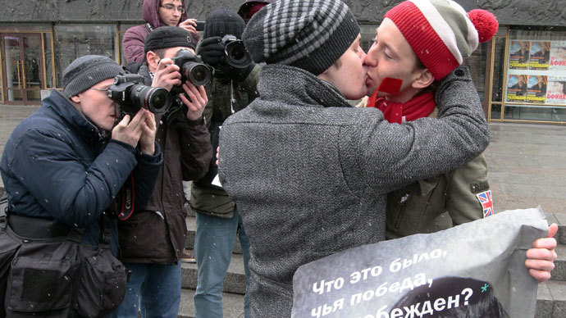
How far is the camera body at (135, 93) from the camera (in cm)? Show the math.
Opposite edges: (106, 95), (171, 95)
Physical span ≈ 29.8 cm
Apparent span = 171 − 106 = 65 px
Focal length ≈ 540 px
Depth = focal length × physical span / apparent span = 540 × 29.8 / 65 = 247.6 cm
